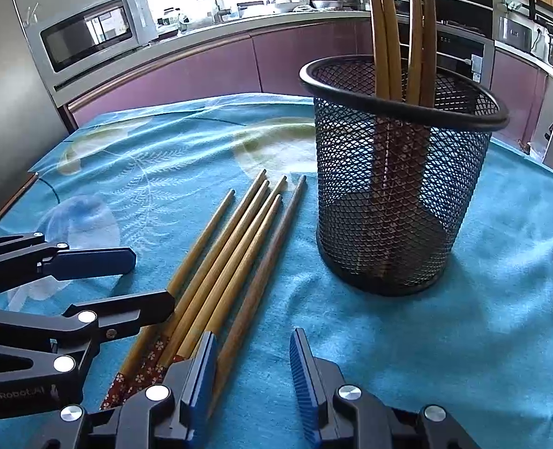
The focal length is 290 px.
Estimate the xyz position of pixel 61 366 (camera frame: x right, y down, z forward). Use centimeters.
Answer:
(-6.8, 4.3, 6.5)

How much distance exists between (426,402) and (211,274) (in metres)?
0.127

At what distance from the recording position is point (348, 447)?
5.9 centimetres

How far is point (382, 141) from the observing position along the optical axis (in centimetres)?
9.1

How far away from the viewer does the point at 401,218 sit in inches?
4.27

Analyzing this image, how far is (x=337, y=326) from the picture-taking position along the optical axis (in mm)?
129

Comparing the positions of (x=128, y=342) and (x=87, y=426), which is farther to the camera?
(x=128, y=342)

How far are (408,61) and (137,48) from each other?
0.980 m

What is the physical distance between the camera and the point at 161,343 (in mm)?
127

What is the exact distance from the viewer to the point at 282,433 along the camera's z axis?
9.4cm

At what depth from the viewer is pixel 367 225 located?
0.120 m

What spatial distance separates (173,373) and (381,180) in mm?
101

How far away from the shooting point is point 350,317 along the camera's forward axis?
13.1 cm

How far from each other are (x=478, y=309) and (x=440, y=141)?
0.321 ft

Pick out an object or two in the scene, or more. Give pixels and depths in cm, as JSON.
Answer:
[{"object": "holder", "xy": [399, 202], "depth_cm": 10.4}]

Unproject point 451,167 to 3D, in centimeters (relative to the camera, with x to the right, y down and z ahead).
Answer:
(6.3, -2.3, 8.9)

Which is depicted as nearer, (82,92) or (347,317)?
(347,317)

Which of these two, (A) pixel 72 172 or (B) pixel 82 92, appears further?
(B) pixel 82 92
